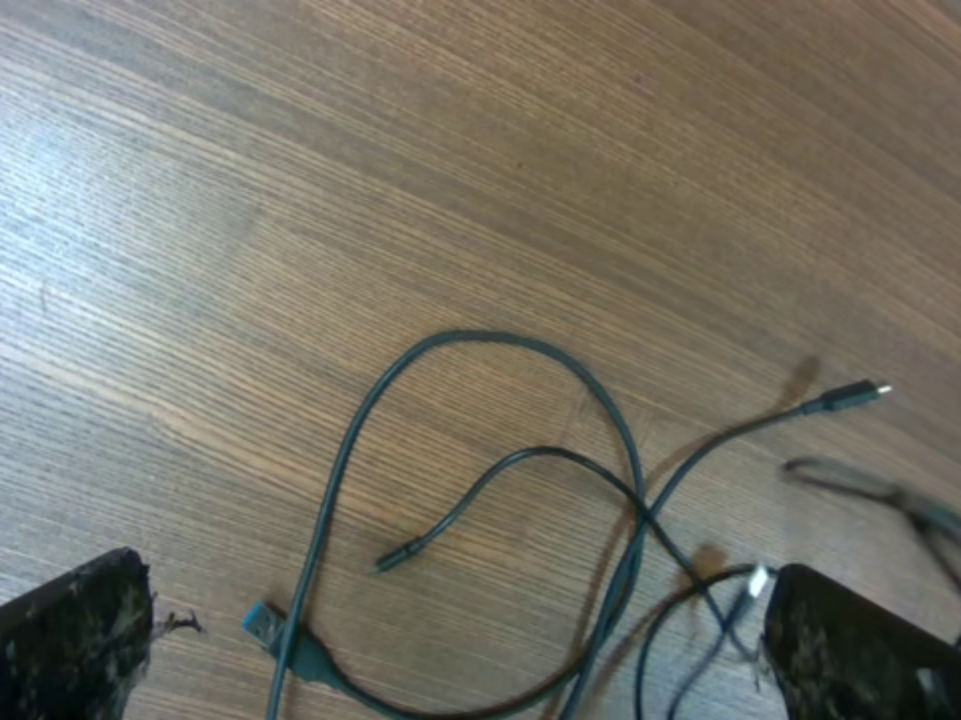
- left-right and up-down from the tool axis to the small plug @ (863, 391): 20.9 cm to the right, then 9.2 cm down
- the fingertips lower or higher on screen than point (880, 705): higher
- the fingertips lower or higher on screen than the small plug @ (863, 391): lower
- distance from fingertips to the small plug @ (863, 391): 32.3 cm
